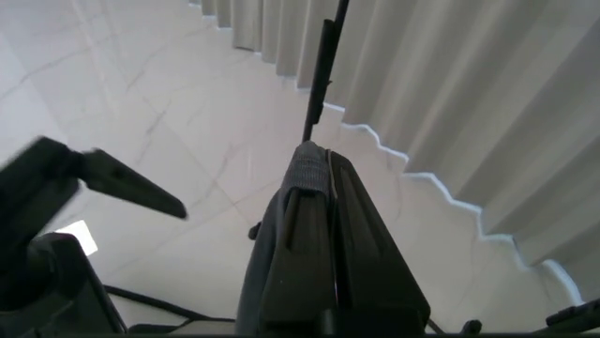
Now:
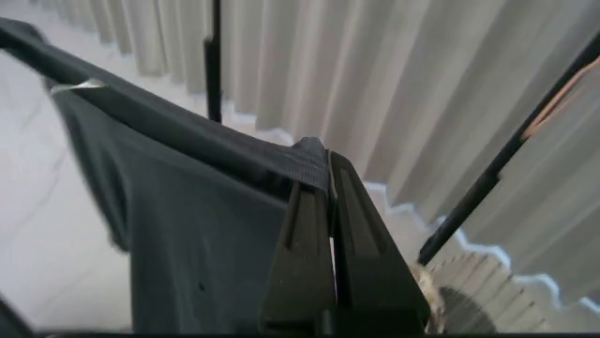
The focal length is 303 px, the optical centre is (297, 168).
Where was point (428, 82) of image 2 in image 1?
[580, 100]
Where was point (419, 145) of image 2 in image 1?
[544, 175]
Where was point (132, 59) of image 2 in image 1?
[229, 33]
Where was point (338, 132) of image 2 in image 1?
[438, 142]
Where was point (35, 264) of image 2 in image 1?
[122, 224]
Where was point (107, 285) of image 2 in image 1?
[180, 260]
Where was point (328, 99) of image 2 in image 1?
[434, 102]
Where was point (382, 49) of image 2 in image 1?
[522, 52]
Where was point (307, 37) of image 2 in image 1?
[425, 28]
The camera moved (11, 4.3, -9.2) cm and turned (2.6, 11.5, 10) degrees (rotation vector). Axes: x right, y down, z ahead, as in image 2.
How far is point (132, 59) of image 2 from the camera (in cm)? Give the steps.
Same point in image 1: (229, 33)
Lens distortion: small
Without the rotation = (229, 33) rotated by (-2.6, -11.5, -10) degrees = (140, 60)
Parallax in x = 140 − 132 = 8 px, too small to triangulate
Depth ≈ 208.6 cm
